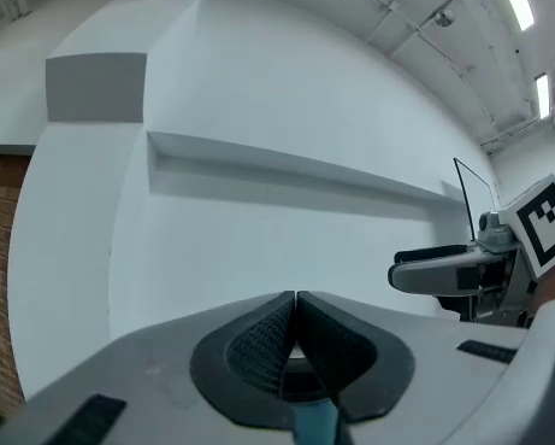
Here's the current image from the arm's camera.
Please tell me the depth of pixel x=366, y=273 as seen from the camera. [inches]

31.2 in

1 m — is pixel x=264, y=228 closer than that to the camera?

yes

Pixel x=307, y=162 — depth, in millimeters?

634 mm

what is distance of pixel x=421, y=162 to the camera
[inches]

35.3 in

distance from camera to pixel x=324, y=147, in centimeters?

63.7 cm

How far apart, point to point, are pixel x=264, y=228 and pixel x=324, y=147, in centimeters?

38.2 cm

